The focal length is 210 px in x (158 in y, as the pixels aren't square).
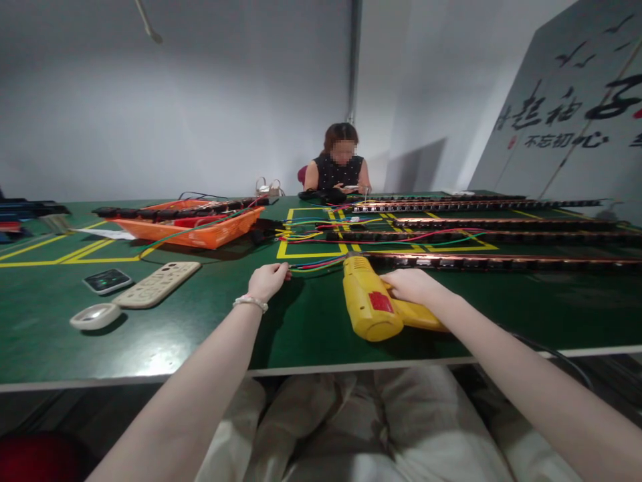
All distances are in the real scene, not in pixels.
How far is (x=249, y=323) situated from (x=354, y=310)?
0.15m

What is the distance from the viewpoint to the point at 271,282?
0.40 meters

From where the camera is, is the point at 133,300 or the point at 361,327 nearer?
the point at 361,327

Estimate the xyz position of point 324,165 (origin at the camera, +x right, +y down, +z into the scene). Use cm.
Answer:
(2.2, -62.1, 132.2)

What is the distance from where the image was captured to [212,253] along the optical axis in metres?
0.60

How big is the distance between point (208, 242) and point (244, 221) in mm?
142

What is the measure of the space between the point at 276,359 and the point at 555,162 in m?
1.64

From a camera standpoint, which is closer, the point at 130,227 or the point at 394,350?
the point at 394,350

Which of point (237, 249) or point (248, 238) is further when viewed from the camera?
point (248, 238)

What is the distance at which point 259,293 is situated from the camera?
0.36 metres

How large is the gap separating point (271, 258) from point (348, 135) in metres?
0.99

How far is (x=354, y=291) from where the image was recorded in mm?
342

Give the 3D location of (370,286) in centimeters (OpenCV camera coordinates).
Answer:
(8.1, 9.8, 34.7)

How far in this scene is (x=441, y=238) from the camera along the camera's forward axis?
2.083 feet

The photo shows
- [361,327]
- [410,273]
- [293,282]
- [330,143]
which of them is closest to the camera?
[361,327]

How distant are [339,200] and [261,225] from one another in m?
0.50

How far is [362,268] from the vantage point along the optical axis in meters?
0.41

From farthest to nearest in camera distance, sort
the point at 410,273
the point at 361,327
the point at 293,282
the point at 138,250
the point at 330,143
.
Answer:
the point at 330,143 > the point at 138,250 > the point at 293,282 > the point at 410,273 > the point at 361,327

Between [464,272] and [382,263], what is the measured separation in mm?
183

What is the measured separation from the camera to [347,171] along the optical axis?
1349 mm

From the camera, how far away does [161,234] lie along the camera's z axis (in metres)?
0.65

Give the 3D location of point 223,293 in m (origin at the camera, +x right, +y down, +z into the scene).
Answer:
(-0.199, 0.142, 0.440)

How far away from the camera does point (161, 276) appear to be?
473 mm
